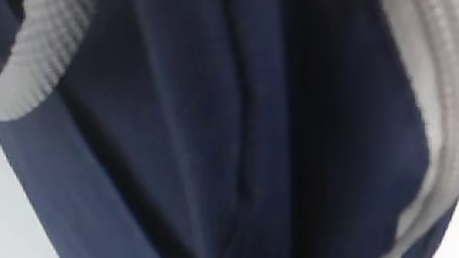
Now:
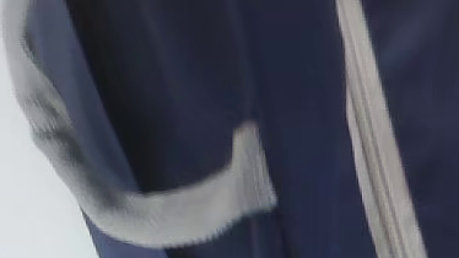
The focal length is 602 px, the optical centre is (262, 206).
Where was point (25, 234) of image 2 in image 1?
out of view
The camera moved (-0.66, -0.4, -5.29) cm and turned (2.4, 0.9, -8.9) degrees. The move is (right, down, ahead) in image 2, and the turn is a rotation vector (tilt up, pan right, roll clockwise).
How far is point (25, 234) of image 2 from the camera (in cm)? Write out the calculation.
Same point in image 1: out of view, so can't triangulate
Depth by eye ~ 34.9 cm
